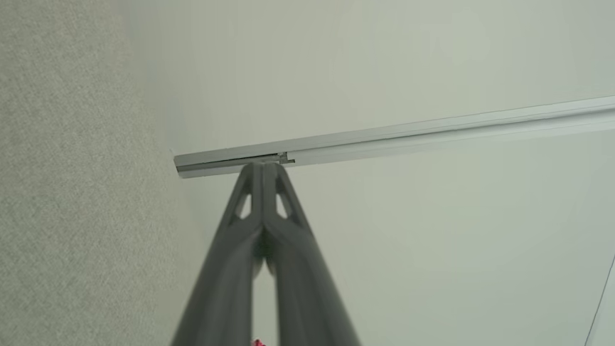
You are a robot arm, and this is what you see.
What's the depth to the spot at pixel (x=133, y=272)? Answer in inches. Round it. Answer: 12 in.
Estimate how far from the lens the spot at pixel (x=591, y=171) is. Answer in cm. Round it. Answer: 83 cm.
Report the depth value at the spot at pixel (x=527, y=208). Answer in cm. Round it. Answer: 87 cm.
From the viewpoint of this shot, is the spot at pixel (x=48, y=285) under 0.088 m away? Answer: Nope.
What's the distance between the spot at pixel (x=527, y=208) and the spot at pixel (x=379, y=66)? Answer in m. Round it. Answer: 0.51 m.
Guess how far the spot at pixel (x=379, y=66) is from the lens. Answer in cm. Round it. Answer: 68 cm.
